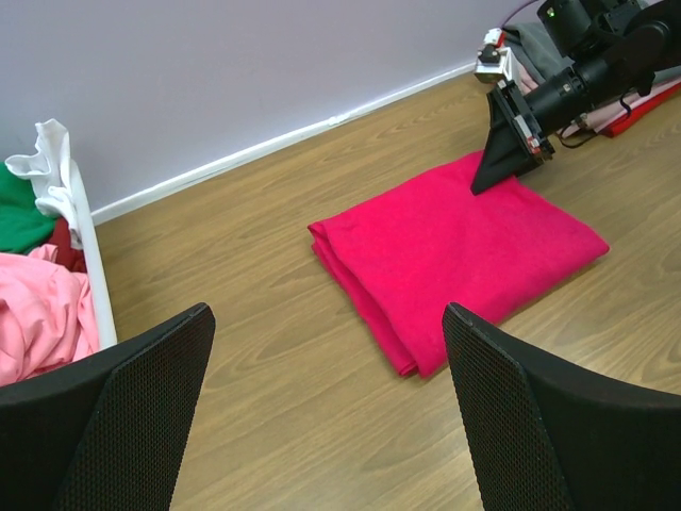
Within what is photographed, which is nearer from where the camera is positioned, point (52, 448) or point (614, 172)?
point (52, 448)

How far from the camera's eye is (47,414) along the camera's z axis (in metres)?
0.07

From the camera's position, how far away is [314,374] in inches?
16.18

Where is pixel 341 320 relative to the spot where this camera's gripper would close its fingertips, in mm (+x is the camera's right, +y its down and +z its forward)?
(4, 45, 295)

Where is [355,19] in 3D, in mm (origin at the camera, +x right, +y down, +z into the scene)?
(18, -345, 593)

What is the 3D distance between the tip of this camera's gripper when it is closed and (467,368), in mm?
52

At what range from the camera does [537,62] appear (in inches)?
24.06

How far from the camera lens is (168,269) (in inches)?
20.33

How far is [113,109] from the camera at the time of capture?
525 mm

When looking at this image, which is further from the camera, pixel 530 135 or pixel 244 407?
pixel 530 135

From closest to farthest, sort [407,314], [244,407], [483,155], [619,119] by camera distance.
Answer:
[244,407] < [407,314] < [483,155] < [619,119]

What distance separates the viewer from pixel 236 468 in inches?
14.33

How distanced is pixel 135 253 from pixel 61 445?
52.1 cm

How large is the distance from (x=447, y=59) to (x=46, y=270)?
668mm

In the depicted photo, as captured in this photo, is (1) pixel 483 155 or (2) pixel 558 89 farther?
(1) pixel 483 155

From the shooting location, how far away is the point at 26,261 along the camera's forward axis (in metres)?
0.39

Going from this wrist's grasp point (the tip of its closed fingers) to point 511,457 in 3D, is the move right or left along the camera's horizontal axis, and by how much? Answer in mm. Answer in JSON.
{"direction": "right", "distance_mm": 43}

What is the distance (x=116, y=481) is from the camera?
0.287 feet

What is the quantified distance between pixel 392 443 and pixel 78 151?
20.69 inches

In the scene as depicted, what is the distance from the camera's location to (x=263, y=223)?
1.799ft

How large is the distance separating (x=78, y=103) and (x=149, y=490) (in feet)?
1.79

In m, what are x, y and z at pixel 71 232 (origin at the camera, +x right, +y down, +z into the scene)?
(-0.283, -0.029, 0.430)

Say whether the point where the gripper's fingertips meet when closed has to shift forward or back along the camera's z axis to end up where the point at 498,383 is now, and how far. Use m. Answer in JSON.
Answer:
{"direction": "back", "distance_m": 0.051}

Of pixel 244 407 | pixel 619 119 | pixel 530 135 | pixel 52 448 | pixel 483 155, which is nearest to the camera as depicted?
pixel 52 448

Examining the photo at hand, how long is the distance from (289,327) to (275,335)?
0.059ft

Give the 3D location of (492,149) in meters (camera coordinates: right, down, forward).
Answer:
(0.182, -0.136, 0.507)

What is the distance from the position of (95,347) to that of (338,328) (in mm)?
226
